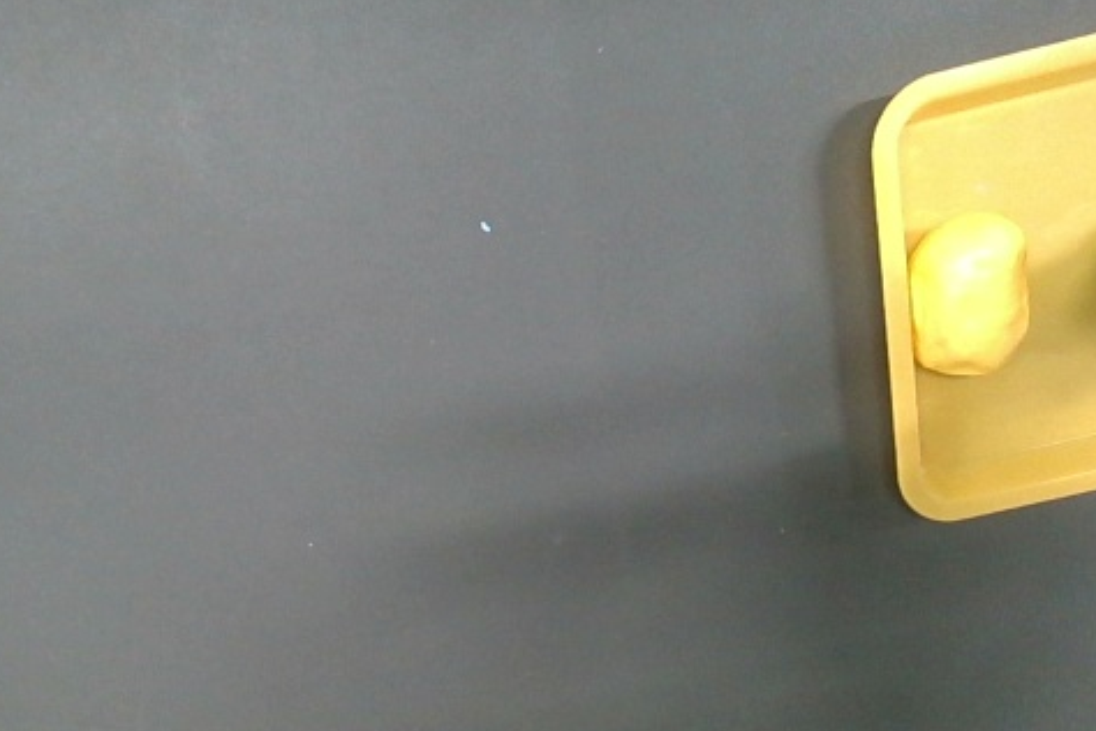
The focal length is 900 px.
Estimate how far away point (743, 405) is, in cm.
55.5
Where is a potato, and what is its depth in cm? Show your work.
Position in the image: (972, 292)
Edges: (962, 214), (975, 375)
Size in pixels = sqrt((975 - 962)**2 + (375 - 214)**2) = 162 px
Physical size ~ 9.2 cm
Depth = focal length * physical size / size in pixels = 900 * 9.2 / 162 = 51.1 cm
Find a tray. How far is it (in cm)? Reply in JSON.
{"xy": [1016, 459], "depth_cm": 56.5}
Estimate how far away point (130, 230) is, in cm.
52.0
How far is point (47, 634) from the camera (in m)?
0.59
